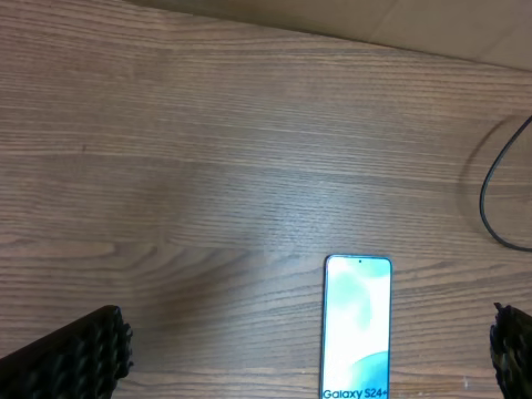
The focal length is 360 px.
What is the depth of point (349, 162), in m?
0.413
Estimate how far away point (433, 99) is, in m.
0.443
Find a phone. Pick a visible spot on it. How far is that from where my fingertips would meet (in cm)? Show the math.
Where the fingertips would meet: pixel (296, 327), depth ≈ 9.5 cm
Phone: pixel (357, 278), depth ≈ 39.1 cm
Ahead = object depth − fingertip depth = 39.1 − 9.5 = 29.6 cm
Right of the fingertips ≈ 6.3 cm
Down from the fingertips ≈ 5.1 cm
Distance = √(ahead² + right² + down²) = √(29.6² + 6.3² + 5.1²) = 30.7 cm
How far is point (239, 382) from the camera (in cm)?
36.5
